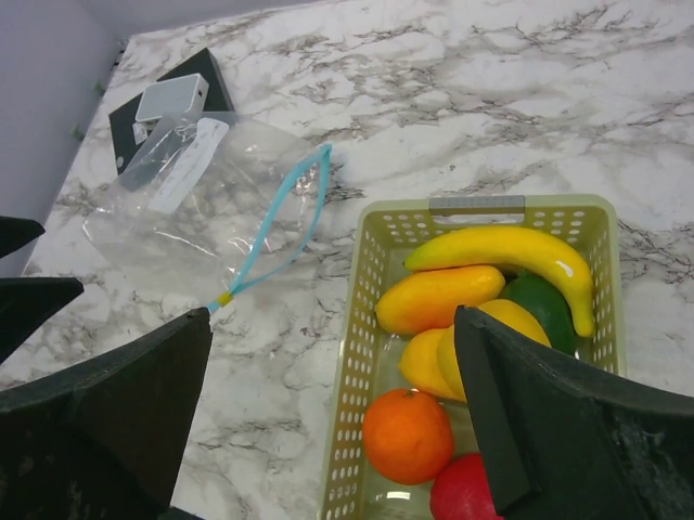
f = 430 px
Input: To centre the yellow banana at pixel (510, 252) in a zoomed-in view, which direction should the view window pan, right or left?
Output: right
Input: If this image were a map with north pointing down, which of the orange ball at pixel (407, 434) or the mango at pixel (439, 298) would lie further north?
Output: the orange ball
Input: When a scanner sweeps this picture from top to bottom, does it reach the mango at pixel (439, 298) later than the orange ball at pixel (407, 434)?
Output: no
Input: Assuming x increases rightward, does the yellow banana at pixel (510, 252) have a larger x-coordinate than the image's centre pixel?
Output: yes
